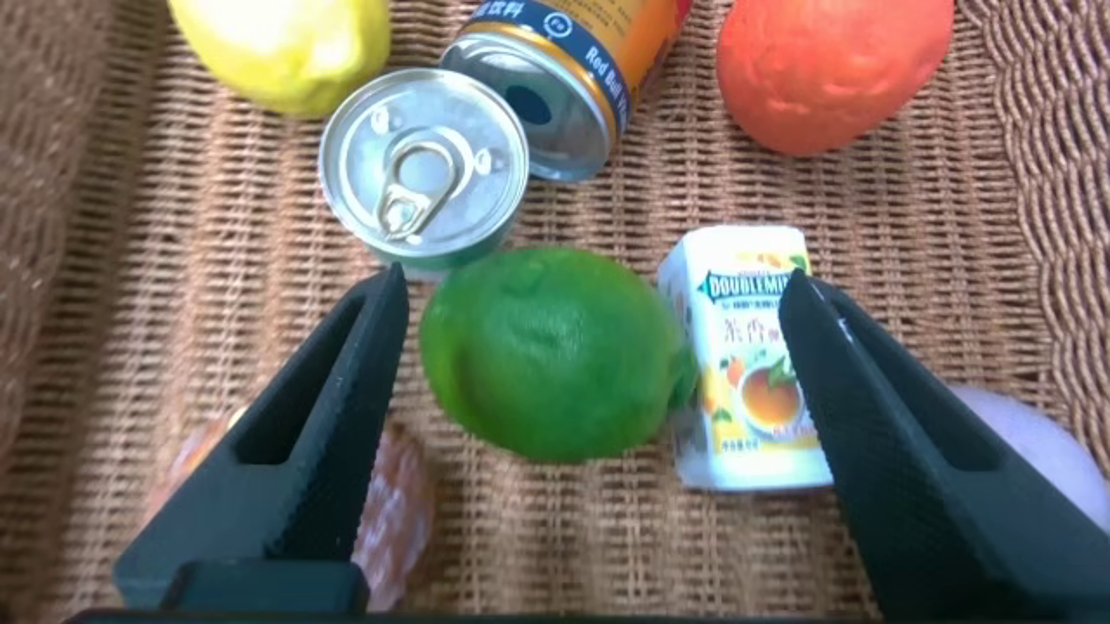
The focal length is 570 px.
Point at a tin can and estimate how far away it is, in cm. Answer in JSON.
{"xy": [425, 165], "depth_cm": 18.1}
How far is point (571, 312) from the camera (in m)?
0.14
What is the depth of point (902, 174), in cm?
24.7
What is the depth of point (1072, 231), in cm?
22.5
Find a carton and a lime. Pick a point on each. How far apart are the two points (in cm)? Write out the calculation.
Carton: at (748, 354), depth: about 16.9 cm
Lime: at (554, 352), depth: about 13.5 cm
Difference in the image plane: about 5.9 cm
Depth difference = 16.9 - 13.5 = 3.4 cm
Straight-line distance = sqrt(difference in the image plane^2 + depth difference^2) = sqrt(5.9^2 + 3.4^2) = 6.8 cm
